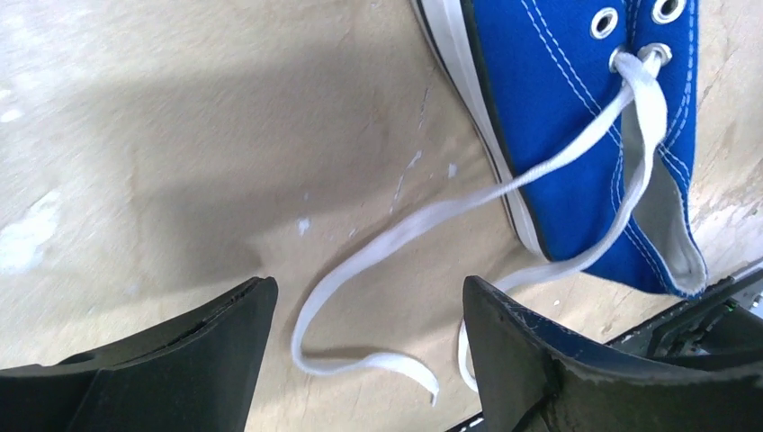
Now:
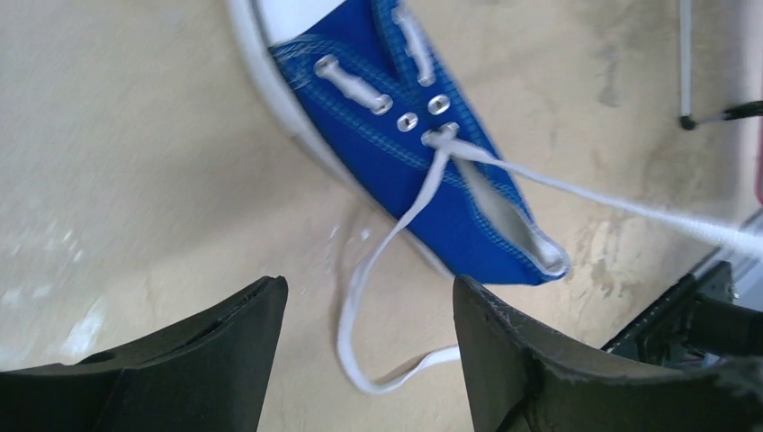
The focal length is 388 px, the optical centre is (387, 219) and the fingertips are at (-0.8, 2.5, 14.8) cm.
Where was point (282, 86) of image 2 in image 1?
out of view
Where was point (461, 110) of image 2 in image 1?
[691, 26]
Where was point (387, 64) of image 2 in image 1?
out of view
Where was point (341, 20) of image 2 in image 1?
out of view
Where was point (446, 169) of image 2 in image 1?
[619, 116]
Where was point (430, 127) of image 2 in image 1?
[627, 40]
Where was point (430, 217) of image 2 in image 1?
[557, 178]
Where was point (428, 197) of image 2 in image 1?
[575, 155]
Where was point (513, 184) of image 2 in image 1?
[692, 159]
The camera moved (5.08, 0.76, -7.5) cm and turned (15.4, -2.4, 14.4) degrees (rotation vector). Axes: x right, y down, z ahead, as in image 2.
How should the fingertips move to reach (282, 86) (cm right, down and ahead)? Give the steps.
Same point in image 1: out of view, so can't triangulate
Estimated depth ≈ 19.1 cm
Right of the camera = (x − centre x) × depth ÷ focal length = (282 − 387) × 19.1 ÷ 388 = -5.2 cm
Down from the camera = (y − centre y) × depth ÷ focal length = (86 − 219) × 19.1 ÷ 388 = -6.5 cm
From the fingertips = (right, down, depth) − fingertips = (-5.2, -6.5, 19.1) − (-0.8, 2.5, 14.8) = (-4.4, -9.0, 4.3) cm
Between the fingers? no
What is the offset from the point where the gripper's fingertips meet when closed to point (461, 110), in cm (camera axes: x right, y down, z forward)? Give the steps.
Same point in image 1: (691, 26)
Lens distortion: small
Corrected for the turn = (691, 26) rotated by (-15.4, 2.4, -14.4) degrees = (641, 75)
Parallax in x = 641 − 461 = 180 px
Pixels from centre = 641 − 387 = 254 px
Depth = (focal length × move right − pixels from centre × move ahead) ÷ parallax = (388 × 5.08 − 254 × (-7.5)) ÷ 180 = (1971.04 − (-1905)) ÷ 180 = 3876.04 ÷ 180 = 21.5 cm
Right of the camera = (x − centre x) × depth ÷ focal length = (461 − 387) × 21.5 ÷ 388 = 4.1 cm
Down from the camera = (y − centre y) × depth ÷ focal length = (110 − 219) × 21.5 ÷ 388 = -6.0 cm
From the fingertips = (right, down, depth) − fingertips = (4.1, -6.0, 21.5) − (-0.8, 2.5, 14.8) = (4.9, -8.5, 6.7) cm
Between the fingers? no
